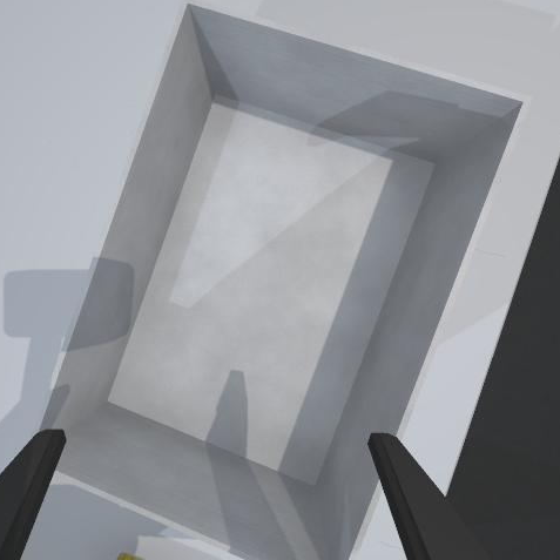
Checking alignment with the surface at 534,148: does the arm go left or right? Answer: Right.
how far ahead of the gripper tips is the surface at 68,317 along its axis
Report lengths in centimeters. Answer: 14.3 centimeters.
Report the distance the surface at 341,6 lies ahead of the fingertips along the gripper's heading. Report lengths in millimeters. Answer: 229 millimeters.
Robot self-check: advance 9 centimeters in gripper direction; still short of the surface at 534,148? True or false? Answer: True.
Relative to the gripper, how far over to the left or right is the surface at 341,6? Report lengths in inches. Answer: 3.0 inches to the right.
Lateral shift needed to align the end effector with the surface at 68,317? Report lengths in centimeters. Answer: 10.5 centimeters to the left.
